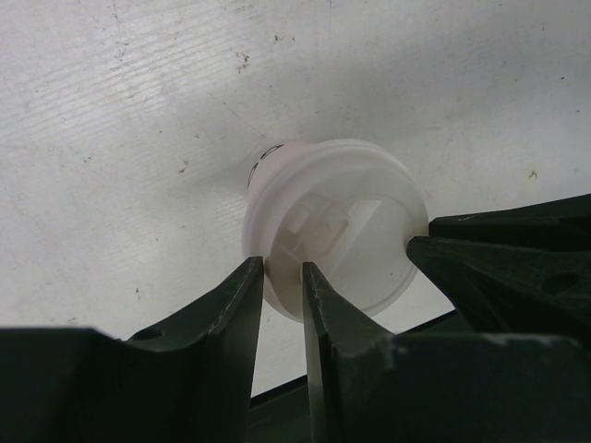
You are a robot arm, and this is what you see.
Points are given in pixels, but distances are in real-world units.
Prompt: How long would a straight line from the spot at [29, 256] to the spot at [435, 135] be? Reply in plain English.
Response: The straight-line distance between the spot at [29, 256] and the spot at [435, 135] is 307mm.

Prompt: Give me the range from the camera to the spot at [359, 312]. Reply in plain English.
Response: Measured from the camera, the spot at [359, 312] is 92mm away.

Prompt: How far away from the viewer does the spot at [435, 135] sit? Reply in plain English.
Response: The estimated depth of the spot at [435, 135] from the camera is 282mm.

